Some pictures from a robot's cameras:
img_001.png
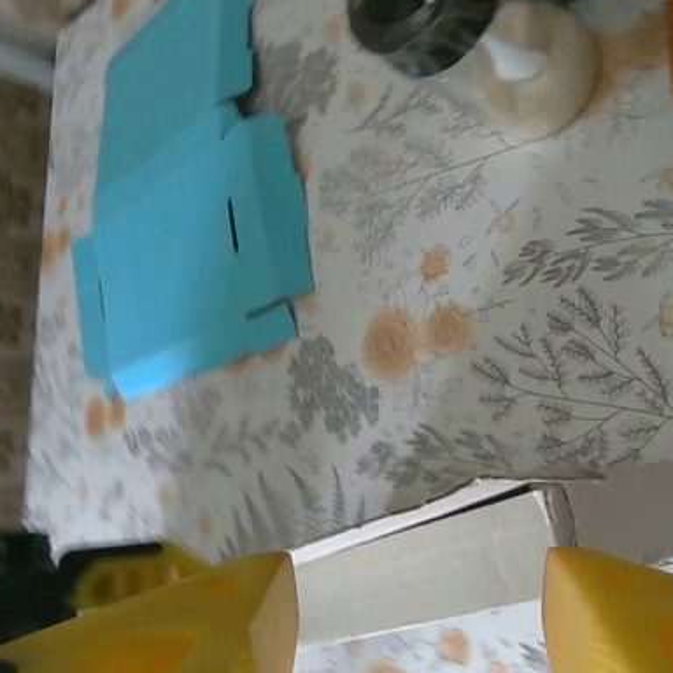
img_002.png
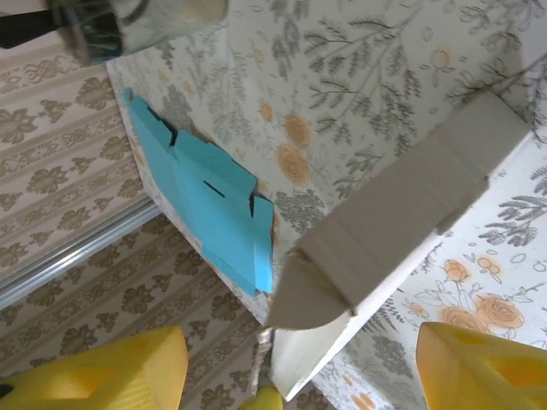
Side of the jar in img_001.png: right.
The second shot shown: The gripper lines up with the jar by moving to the left.
